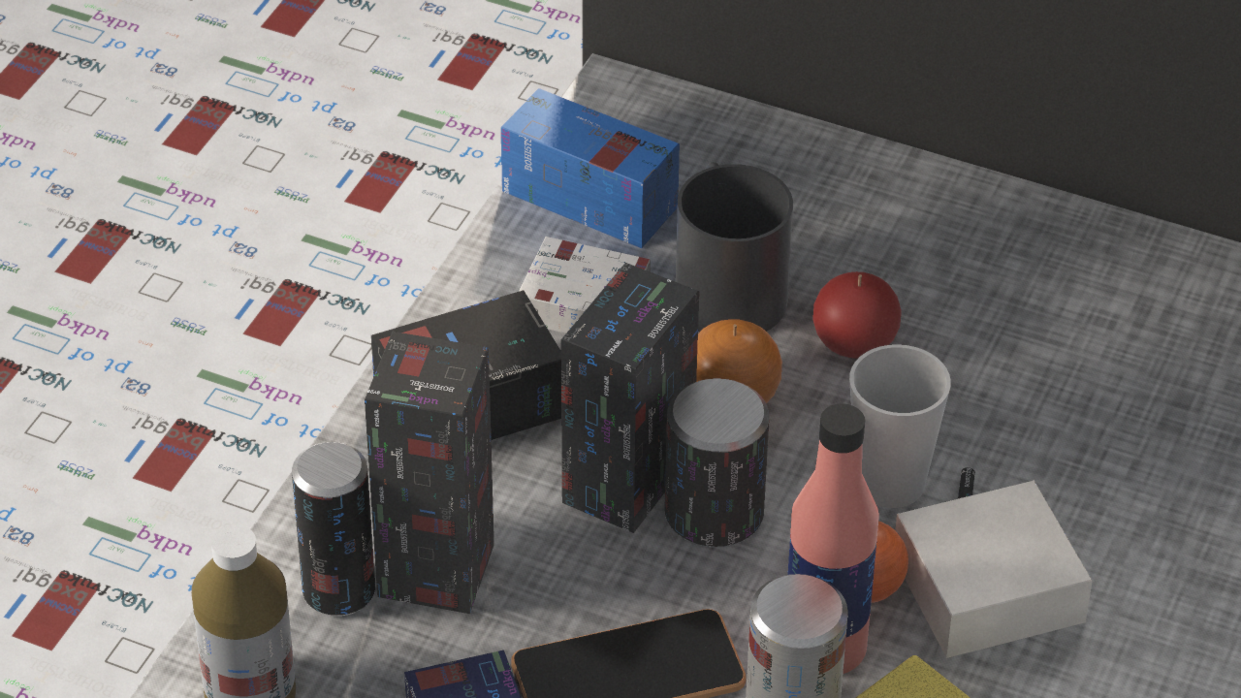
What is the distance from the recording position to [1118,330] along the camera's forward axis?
2609mm

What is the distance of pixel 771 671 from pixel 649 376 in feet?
0.800

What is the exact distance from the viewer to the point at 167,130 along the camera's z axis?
4.129 metres

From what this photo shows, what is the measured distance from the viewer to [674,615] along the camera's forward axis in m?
2.393

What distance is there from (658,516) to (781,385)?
0.555ft

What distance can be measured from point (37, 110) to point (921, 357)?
1991 millimetres

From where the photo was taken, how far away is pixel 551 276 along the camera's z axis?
2605 mm

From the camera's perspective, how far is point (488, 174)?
4.074 metres

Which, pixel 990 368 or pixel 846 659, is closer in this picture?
pixel 846 659

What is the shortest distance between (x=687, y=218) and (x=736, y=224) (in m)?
0.050

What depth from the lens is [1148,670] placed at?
235.9 cm

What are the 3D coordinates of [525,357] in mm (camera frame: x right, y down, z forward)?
(-71, 6, 2491)

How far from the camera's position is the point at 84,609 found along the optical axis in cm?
356.3

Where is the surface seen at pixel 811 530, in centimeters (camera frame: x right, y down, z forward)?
(13.0, 12.4, 225.8)

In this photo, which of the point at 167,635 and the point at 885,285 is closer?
the point at 885,285

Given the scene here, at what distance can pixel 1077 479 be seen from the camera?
2.493m

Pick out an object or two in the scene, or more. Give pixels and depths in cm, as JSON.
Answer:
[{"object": "box", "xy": [589, 168], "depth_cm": 264.5}]

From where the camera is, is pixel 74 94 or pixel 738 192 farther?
pixel 74 94
